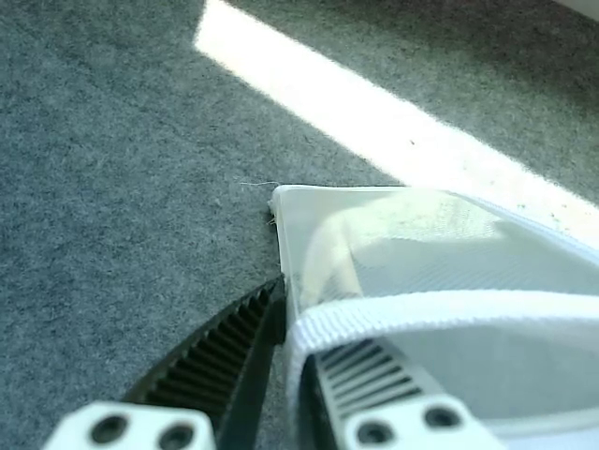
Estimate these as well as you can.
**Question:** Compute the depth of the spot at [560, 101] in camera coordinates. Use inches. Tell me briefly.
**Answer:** Estimated at 13.4 inches.

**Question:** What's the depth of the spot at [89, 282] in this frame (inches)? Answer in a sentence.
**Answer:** The camera is 10.6 inches from the spot at [89, 282].

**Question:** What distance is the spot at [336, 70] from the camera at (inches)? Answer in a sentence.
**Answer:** Its depth is about 13.5 inches.

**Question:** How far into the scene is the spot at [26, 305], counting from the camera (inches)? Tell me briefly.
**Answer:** Looks like 10.3 inches.

